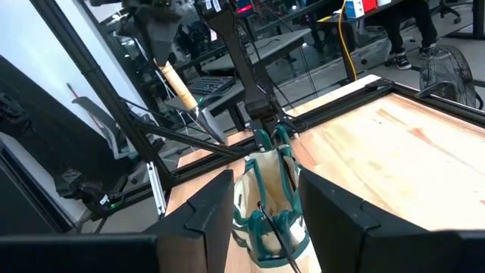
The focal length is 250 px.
end effector approach distance the bag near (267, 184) ... 0.252 meters
the wooden handle horizontal side vs hand ... left
the bag vertical misalignment, end effector frame ... down 0.157 meters
the wooden handle along-axis offset from fingertips ... 0.290 meters
fingers-to-wooden handle vertical offset, gripper frame ... up 0.017 meters
